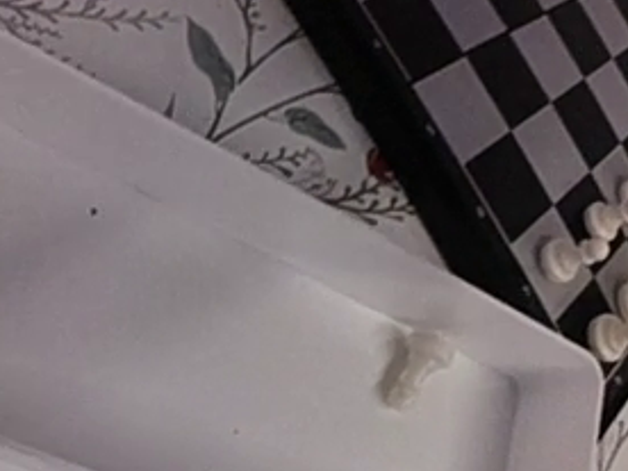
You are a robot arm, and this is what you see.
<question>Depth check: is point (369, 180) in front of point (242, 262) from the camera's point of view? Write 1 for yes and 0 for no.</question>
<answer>0</answer>
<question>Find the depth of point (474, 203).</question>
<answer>about 25.1 cm</answer>
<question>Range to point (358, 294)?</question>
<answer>about 23.0 cm</answer>
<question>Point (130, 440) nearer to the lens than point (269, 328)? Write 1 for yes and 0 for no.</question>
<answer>1</answer>
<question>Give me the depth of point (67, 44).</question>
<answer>about 20.8 cm</answer>
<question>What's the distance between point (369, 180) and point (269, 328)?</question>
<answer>about 6.5 cm</answer>
